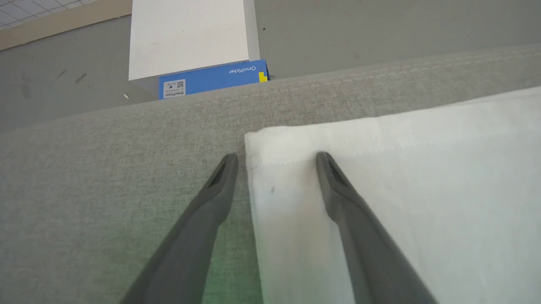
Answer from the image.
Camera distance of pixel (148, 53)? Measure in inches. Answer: 14.7
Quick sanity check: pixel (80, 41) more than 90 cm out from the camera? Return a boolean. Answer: false
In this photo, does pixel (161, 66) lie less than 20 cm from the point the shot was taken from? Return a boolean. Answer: false
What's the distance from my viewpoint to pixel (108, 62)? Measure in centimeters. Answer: 56.7
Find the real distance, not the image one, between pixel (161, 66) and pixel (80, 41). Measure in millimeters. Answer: 465
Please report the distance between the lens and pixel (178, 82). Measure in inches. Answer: 14.2
